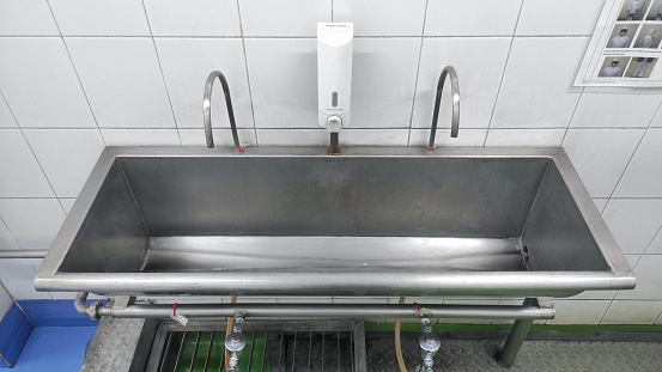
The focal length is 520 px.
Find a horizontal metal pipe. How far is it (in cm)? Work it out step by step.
Position in the image: (328, 311)
Opposite edges: (77, 308), (551, 311)
Size in the image = sqrt((551 - 77)**2 + (311 - 308)**2) = 474 px
Actual size ~ 94.6 cm
Distance = focal length * actual size / size in the image = 520 * 94.6 / 474 = 103.8 cm
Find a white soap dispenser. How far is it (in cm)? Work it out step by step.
Position in the image: (334, 78)
Opposite edges: (333, 153), (335, 23)
Size in the image = sqrt((335 - 333)**2 + (153 - 23)**2) = 130 px
Actual size ~ 24.0 cm
Distance = focal length * actual size / size in the image = 520 * 24.0 / 130 = 96.0 cm
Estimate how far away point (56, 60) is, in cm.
105.1
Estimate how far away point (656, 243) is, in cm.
133.6
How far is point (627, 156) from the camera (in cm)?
117.2
